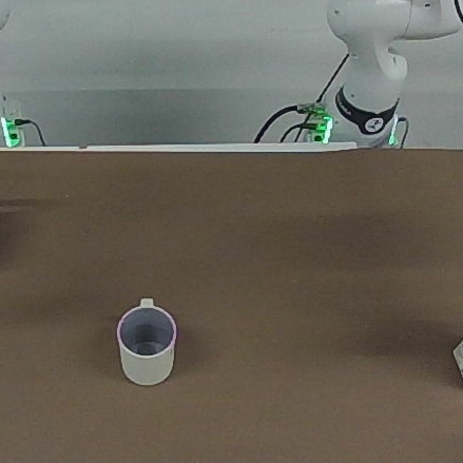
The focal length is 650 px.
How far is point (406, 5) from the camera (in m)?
1.109
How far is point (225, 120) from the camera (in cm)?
200.5
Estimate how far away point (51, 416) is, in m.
0.927
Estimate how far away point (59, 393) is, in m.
0.948
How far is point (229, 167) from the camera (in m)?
1.229
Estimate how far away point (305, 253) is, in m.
1.110
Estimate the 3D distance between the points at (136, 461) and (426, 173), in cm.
76.6
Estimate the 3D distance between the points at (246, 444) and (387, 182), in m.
0.584
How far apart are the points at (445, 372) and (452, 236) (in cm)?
27.9
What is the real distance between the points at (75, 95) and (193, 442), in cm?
128.9
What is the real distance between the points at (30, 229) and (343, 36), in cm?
65.1
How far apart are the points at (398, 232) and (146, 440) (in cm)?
57.6
